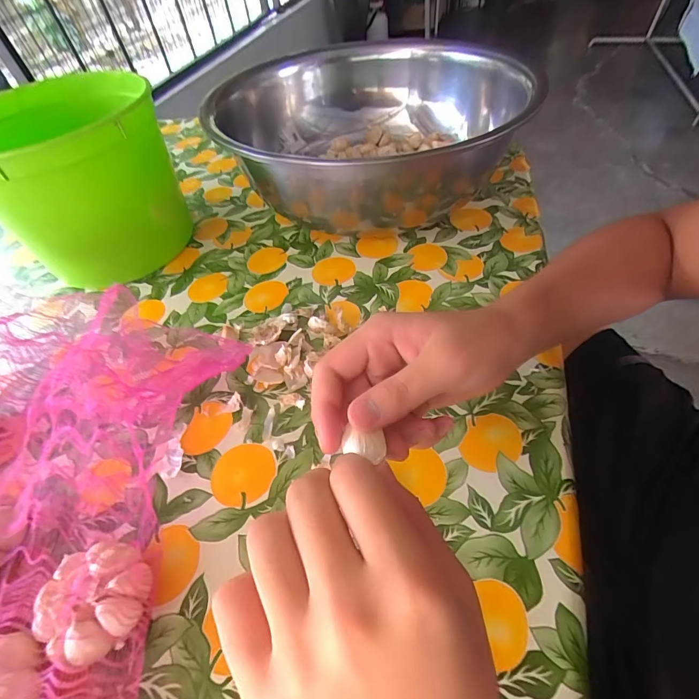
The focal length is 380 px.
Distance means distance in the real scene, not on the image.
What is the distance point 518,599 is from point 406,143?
1.826ft

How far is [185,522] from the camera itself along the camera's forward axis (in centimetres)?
27.2

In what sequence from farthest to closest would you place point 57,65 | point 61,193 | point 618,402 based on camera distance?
point 57,65, point 618,402, point 61,193

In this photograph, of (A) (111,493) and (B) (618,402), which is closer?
(A) (111,493)

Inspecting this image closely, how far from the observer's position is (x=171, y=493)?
0.285 metres

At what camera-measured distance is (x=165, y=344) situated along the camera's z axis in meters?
0.381

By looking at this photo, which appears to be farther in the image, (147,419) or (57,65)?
(57,65)

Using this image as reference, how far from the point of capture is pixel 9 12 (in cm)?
133.1

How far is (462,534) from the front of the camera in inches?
9.89

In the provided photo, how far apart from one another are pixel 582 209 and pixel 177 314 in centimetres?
186.2

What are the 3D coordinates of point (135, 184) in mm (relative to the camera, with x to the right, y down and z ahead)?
(-224, -172, 401)

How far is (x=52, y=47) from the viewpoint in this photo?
57.82 inches

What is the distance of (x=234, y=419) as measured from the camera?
12.53 inches

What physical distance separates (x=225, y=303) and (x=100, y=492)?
0.678 ft

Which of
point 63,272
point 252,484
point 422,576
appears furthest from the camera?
point 63,272

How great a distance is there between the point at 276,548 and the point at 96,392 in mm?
284

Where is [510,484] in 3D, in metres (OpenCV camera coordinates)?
(0.113, 0.095, 0.269)

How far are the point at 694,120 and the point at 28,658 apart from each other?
3.030 meters

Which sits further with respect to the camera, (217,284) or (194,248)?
(194,248)

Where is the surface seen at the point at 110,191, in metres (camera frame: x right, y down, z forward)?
(-0.243, -0.161, 0.390)

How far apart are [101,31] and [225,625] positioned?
2.037 metres

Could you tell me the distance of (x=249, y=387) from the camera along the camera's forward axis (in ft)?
1.116

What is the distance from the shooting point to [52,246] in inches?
15.89
